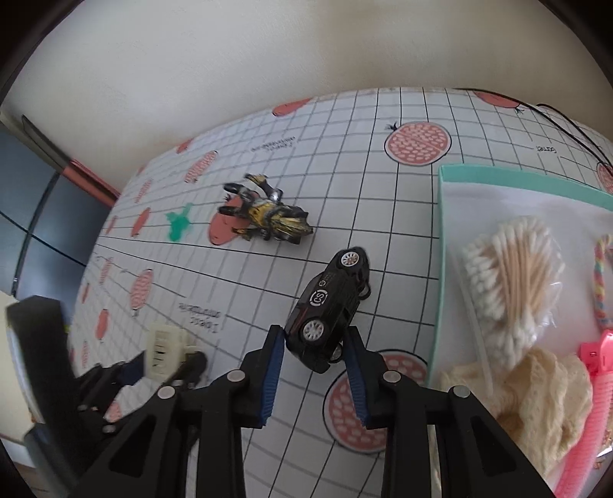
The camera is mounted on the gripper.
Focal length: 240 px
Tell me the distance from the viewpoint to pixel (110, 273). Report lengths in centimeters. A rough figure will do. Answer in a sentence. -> From the viewpoint of this photo, pixel (110, 273) is 37 centimeters away.
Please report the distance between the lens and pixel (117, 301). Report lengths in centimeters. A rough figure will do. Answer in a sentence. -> From where the picture was taken, pixel (117, 301) is about 30 centimeters away.
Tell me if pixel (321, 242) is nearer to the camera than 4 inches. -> Nope.
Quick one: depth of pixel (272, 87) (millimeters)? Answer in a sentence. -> Pixel (272, 87) has a depth from the camera of 339 millimeters.
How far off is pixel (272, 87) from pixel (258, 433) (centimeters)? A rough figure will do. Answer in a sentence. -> A straight line from pixel (258, 433) to pixel (272, 87) would be 50 centimeters long.
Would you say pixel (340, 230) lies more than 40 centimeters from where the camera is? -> Nope.
